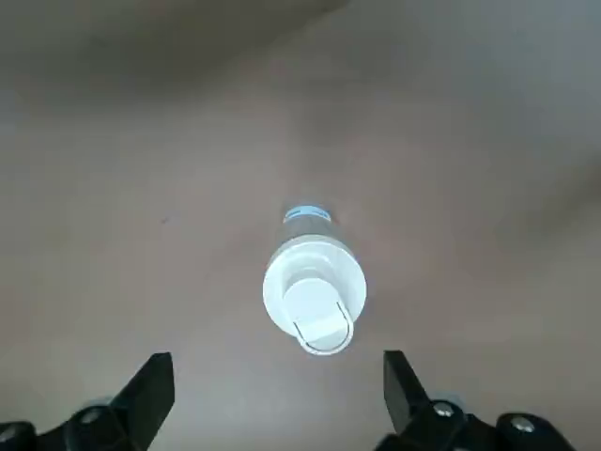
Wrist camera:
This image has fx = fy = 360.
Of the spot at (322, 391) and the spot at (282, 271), the spot at (282, 271) is higher.
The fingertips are 10.9 inches off the table.
